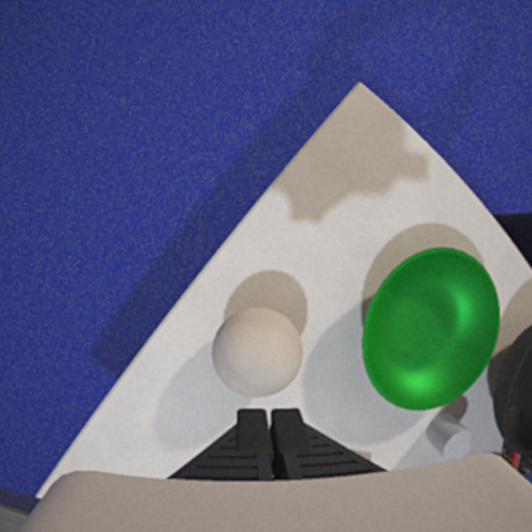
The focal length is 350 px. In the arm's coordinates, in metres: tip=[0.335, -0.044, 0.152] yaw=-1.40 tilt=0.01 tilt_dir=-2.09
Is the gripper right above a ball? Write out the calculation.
Ball: at (256, 352)
Going straight down, the gripper lands at: (255, 353)
Error right in the picture ≈ 0.000 m
Error up in the picture ≈ 0.001 m
Picture right, in the arm's axes = (cos(yaw), sin(yaw)) = (cos(-1.40), sin(-1.40)) = (0.170, -0.985)
Picture up, in the arm's axes = (-sin(yaw), cos(yaw)) = (0.985, 0.170)
Move = error right · picture right + error up · picture up = 0.000 · (0.170, -0.985) + 0.001 · (0.985, 0.170) = (0.001, 0.000) m
Goal = tip + move = (0.335, -0.044) + (0.001, 0.000) = (0.336, -0.044) m
Length of the move = √(0.001² + 0.000²) = 0.001 m
Lined up (within 0.02 m)? 0.001 < 0.02, so yes
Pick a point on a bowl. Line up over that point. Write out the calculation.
Bowl: at (430, 329)
Going straight down, the gripper lands at: (255, 353)
Error right in the picture ≈ 0.129 m
Error up in the picture ≈ -0.002 m
Picture right, in the arm's axes = (cos(yaw), sin(yaw)) = (cos(-1.40), sin(-1.40)) = (0.170, -0.985)
Picture up, in the arm's axes = (-sin(yaw), cos(yaw)) = (0.985, 0.170)
Move = error right · picture right + error up · picture up = 0.129 · (0.170, -0.985) + (-0.002) · (0.985, 0.170) = (0.020, -0.127) m
Goal = tip + move = (0.335, -0.044) + (0.020, -0.127) = (0.355, -0.171) m
Length of the move = √(0.020² + (-0.127)²) = 0.129 m
Already lined up (within 0.02 m)? 0.129 ≥ 0.02, so no
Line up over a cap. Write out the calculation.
Cap: at (449, 437)
Going straight down, the gripper lands at: (255, 353)
Error right in the picture ≈ 0.146 m
Error up in the picture ≈ -0.079 m
Picture right, in the arm's axes = (cos(yaw), sin(yaw)) = (cos(-1.40), sin(-1.40)) = (0.170, -0.985)
Picture up, in the arm's axes = (-sin(yaw), cos(yaw)) = (0.985, 0.170)
Move = error right · picture right + error up · picture up = 0.146 · (0.170, -0.985) + (-0.079) · (0.985, 0.170) = (-0.053, -0.157) m
Goal = tip + move = (0.335, -0.044) + (-0.053, -0.157) = (0.282, -0.201) m
Length of the move = √((-0.053)² + (-0.157)²) = 0.166 m
Already lined up (within 0.02 m)? 0.166 ≥ 0.02, so no
